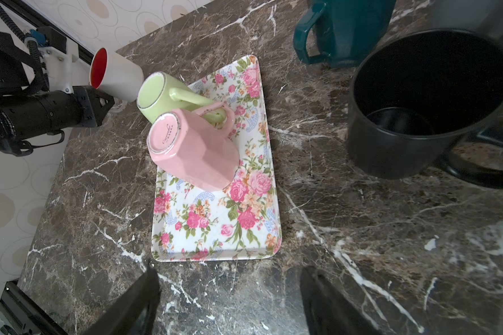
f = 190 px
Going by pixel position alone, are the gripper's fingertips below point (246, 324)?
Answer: No
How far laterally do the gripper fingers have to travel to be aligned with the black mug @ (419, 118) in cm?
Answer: Right by 19.1 centimeters
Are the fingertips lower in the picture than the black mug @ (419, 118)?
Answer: Yes
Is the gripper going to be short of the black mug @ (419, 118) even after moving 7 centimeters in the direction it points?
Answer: Yes
